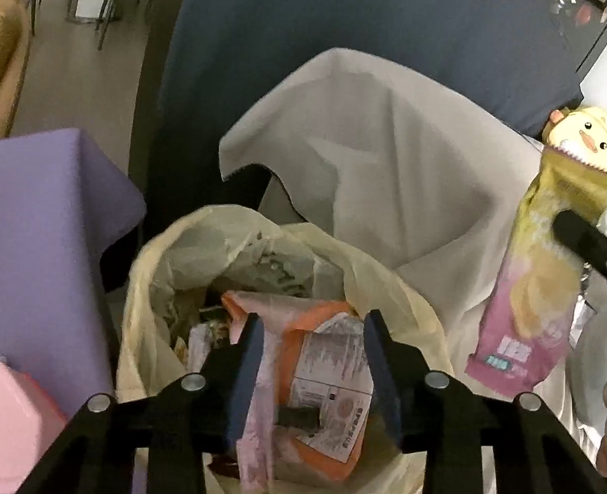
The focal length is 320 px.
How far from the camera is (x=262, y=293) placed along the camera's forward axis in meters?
0.257

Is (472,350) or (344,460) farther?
(472,350)

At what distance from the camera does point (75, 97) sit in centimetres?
109.7

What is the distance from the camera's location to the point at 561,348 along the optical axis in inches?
4.98

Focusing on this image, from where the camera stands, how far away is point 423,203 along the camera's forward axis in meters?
0.224

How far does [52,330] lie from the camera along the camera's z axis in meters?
0.132

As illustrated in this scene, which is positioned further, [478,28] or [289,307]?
[478,28]

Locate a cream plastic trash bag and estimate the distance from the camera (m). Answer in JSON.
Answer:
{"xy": [159, 288], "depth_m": 0.194}

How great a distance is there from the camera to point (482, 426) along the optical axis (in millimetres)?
60

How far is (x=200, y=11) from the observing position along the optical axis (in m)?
0.226

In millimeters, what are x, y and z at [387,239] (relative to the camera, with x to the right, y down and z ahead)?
(68, -6, 253)

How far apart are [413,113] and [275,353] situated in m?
0.215

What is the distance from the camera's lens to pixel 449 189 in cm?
20.6

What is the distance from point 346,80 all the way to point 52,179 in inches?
11.00

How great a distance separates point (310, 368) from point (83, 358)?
159 millimetres

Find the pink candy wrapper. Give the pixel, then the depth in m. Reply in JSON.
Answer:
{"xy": [258, 444], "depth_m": 0.177}

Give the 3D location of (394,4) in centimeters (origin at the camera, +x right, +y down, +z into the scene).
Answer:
(10.3, -28.1, 28.2)

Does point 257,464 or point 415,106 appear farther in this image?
point 415,106

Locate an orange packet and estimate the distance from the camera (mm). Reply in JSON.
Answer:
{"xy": [321, 381], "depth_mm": 225}

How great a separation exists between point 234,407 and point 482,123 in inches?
12.50
